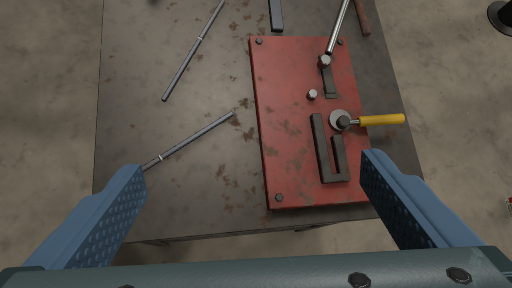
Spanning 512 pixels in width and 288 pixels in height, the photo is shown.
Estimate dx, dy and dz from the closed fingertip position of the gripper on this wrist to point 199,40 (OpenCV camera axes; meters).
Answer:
(-0.128, -0.254, 0.564)

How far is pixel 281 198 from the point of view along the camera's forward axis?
60.7 cm

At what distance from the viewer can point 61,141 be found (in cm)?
144.3

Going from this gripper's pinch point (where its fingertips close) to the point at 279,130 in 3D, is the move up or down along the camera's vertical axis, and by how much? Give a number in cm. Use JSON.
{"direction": "up", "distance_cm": 4.4}

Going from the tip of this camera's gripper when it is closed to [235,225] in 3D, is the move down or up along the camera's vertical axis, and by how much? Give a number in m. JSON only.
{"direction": "down", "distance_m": 0.143}

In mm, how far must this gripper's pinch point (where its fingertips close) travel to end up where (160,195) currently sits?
490

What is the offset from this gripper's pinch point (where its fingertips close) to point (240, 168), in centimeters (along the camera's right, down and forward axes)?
(-3.0, 3.5, 49.0)

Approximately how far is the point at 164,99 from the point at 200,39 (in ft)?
0.568

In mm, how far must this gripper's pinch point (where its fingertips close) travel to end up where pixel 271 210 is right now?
483

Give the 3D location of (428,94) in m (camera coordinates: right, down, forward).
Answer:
(1.019, -0.292, 1.863)

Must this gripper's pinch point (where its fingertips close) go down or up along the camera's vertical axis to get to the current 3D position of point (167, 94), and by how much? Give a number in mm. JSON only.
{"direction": "up", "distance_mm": 121}

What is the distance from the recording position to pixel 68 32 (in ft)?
5.344

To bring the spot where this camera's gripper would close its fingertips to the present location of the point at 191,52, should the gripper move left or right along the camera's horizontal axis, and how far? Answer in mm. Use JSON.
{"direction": "left", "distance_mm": 144}

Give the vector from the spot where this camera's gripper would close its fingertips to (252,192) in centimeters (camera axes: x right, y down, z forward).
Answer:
(-0.5, 8.3, 47.7)

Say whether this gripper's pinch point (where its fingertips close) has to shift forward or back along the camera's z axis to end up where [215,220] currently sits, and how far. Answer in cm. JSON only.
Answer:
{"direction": "forward", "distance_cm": 44.8}

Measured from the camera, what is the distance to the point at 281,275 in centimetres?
6.9

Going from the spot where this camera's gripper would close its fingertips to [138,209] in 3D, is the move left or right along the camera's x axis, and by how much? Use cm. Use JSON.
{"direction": "left", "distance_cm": 5.4}

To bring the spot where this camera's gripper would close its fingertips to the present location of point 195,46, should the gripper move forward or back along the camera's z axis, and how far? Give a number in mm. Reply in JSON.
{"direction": "forward", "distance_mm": 558}
